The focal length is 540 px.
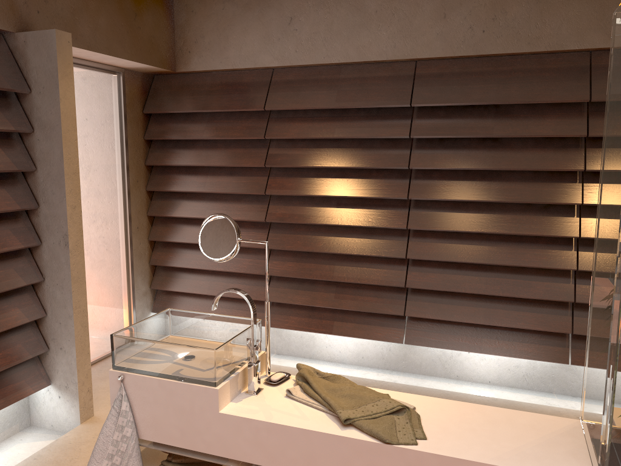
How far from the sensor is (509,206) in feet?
10.6

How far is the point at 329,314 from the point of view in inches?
147

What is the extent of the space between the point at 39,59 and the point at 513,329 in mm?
3031

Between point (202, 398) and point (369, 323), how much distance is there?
6.68 feet

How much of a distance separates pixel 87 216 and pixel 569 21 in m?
3.14

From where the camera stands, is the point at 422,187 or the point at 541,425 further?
the point at 422,187

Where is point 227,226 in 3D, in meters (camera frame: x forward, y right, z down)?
(2.02, -0.31, -0.03)

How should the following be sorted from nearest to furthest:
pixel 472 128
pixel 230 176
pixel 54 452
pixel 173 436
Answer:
pixel 173 436 → pixel 54 452 → pixel 472 128 → pixel 230 176

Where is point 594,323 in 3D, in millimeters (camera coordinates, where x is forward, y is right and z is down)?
(1500, 792, 253)

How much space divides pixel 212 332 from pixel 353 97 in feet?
6.38

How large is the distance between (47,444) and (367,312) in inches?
78.5

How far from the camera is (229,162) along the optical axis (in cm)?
376

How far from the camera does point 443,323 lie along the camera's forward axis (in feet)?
11.4

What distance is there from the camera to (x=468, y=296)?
11.1ft

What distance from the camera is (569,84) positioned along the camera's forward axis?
301 centimetres

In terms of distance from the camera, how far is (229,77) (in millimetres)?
3812

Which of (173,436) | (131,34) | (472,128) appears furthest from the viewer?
(131,34)

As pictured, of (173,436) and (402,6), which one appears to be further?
(402,6)

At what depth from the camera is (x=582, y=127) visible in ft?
9.81

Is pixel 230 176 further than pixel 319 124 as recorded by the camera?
Yes

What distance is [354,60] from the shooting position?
3.44 meters

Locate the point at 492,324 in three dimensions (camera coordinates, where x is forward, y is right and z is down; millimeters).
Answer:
(3290, 1111, 562)

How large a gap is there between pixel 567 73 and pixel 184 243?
9.02 ft
